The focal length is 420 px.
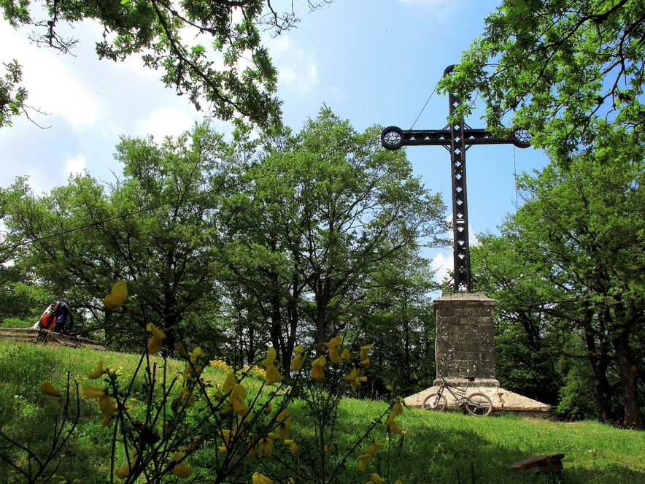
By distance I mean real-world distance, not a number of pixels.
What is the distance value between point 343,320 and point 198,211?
27.7ft

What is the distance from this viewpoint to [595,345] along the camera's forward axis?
17.9 m

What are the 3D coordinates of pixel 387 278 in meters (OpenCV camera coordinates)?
(2.64, 1.49, 17.25)

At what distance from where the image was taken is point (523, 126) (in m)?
7.03

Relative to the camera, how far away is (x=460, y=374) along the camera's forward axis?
9180mm

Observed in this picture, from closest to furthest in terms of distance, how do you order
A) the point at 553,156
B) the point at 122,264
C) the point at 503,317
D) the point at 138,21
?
1. the point at 138,21
2. the point at 553,156
3. the point at 122,264
4. the point at 503,317

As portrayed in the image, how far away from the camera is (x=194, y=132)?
20.2 meters

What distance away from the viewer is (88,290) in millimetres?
16688

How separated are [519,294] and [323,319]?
7483mm

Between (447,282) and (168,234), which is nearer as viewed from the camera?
(168,234)

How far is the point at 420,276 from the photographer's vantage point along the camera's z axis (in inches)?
880

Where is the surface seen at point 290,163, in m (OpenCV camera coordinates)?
(-1.29, -3.18, 17.20)

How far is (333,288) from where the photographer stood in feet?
57.2

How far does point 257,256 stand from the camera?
15367 millimetres

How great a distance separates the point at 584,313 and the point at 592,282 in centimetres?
165

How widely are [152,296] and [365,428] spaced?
43.3ft

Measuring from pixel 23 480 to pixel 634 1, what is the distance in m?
8.17

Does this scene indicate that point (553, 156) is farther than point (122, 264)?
No

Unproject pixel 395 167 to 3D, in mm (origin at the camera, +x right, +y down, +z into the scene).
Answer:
(3111, -3157, 17891)

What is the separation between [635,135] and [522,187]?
1154 centimetres

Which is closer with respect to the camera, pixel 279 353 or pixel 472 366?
pixel 472 366

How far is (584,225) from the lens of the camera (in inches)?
586

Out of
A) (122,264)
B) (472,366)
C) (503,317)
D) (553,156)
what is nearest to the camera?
(553,156)
